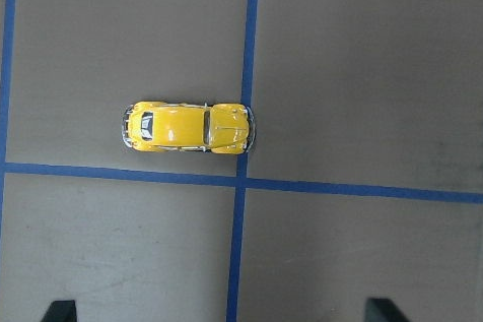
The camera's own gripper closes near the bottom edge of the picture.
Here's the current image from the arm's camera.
Looking at the image, how far left or right of the fingertips is the car?
A: left by 4 centimeters
B: right by 4 centimeters
A
Determine if the end effector, advanced 20 centimeters along its pointing direction, would still be short of the car.
A: No
B: Yes
B
In the camera on the hand, the car is how much up or down from the gripper center line?
A: up by 4 centimeters
B: down by 4 centimeters
A
